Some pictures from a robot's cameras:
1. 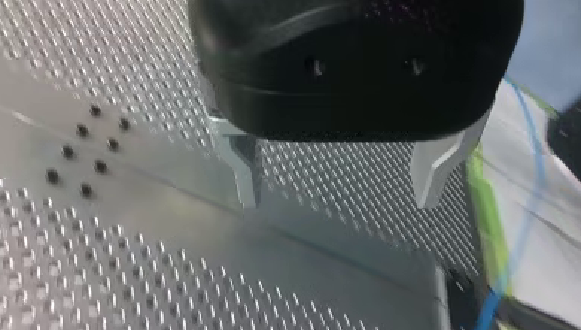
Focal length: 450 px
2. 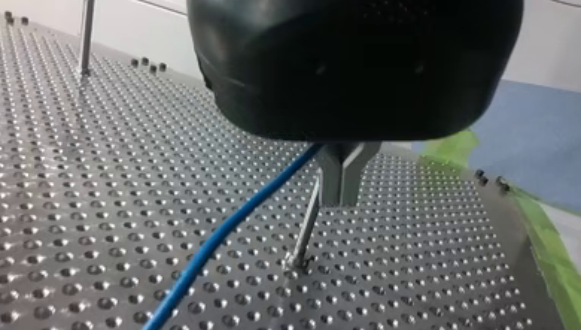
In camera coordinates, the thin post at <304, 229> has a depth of thirty centimetres.
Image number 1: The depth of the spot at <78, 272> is thirty-seven centimetres.
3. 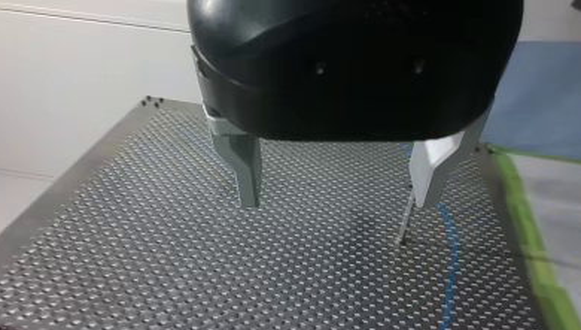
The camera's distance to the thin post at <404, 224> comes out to seventy-one centimetres.
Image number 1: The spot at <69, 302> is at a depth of thirty-six centimetres.
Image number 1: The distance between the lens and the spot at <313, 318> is forty-five centimetres.
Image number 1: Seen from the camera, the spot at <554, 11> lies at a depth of one hundred thirty-five centimetres.
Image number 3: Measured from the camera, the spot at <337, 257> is sixty-nine centimetres away.
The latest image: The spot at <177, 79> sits one hundred fifty-seven centimetres from the camera.
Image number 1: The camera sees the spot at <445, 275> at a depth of fifty-seven centimetres.
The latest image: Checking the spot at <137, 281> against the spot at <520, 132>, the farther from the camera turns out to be the spot at <520, 132>.
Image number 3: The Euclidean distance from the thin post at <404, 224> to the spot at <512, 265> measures eighteen centimetres.
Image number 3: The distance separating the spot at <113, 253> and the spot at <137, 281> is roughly seven centimetres.
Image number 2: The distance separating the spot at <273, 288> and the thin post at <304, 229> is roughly five centimetres.
